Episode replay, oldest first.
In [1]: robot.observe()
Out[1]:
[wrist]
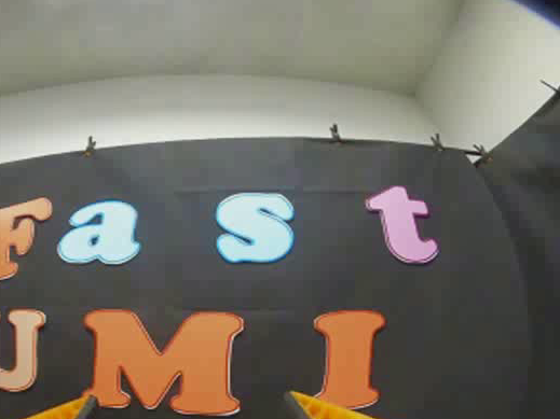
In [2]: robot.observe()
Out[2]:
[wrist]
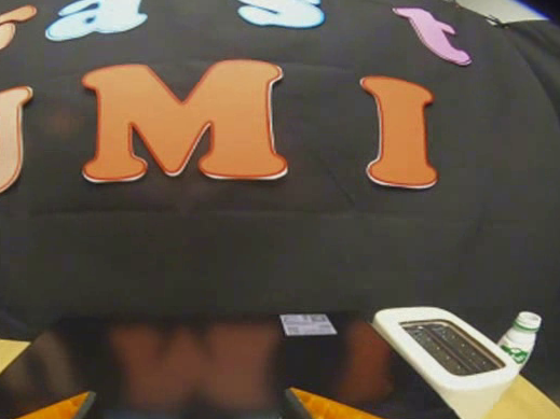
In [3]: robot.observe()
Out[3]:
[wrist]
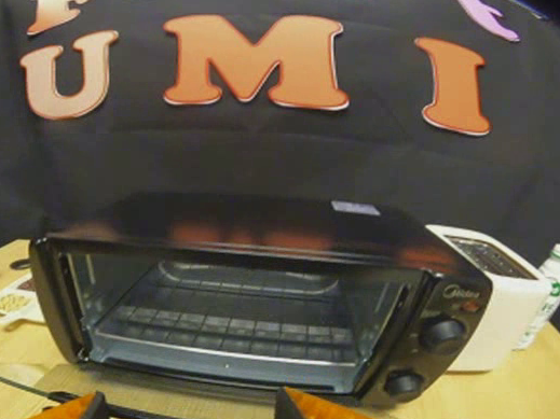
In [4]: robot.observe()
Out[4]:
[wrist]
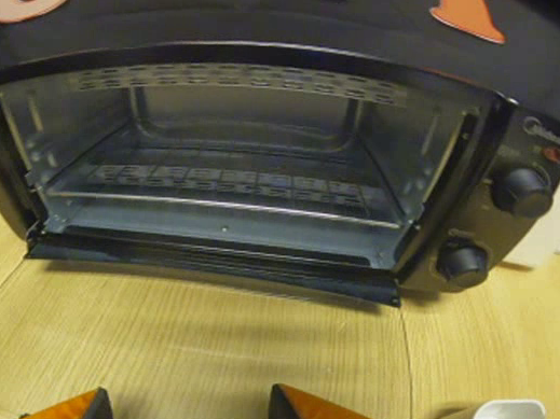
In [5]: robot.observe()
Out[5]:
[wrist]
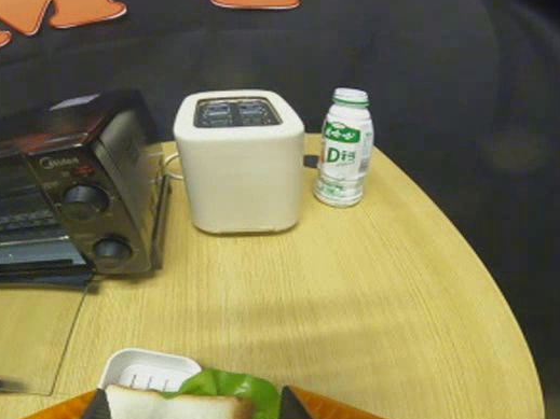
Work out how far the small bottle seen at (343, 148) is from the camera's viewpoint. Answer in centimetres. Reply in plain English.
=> Depth: 38.9 cm.
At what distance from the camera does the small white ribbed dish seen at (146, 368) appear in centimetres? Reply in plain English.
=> The small white ribbed dish seen at (146, 368) sits about 23.4 cm away.
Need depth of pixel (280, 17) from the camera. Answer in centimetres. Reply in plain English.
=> Around 56.8 cm.
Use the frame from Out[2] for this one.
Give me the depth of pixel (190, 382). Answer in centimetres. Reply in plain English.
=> It's roughly 23.9 cm from the lens.
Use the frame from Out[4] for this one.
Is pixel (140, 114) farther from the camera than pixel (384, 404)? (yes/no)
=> Yes.
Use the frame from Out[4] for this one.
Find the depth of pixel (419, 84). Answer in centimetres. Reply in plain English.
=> Looks like 16.0 cm.
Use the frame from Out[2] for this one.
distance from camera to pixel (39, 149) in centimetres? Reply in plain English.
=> Roughly 53.9 cm from the viewpoint.
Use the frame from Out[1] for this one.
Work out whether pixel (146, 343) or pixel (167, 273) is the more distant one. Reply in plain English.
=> I think pixel (167, 273).
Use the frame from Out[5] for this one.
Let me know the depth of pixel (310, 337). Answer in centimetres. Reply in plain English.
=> Its depth is about 28.2 cm.
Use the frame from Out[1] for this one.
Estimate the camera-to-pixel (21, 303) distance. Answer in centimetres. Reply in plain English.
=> 67.5 cm from the camera.
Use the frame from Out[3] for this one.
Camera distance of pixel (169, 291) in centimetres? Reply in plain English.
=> Around 45.4 cm.
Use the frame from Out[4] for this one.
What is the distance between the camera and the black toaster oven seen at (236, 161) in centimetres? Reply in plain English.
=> The depth is 36.9 cm.
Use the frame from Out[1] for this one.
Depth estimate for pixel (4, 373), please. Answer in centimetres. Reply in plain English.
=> Pixel (4, 373) sits about 56.9 cm away.
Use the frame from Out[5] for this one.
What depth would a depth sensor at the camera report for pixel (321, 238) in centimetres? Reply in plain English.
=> About 38.1 cm from the camera.
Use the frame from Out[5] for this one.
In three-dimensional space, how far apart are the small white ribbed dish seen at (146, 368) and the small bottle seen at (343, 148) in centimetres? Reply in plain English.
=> Straight line: 32.2 cm.
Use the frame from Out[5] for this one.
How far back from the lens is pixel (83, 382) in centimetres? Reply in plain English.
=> It's about 23.0 cm away.
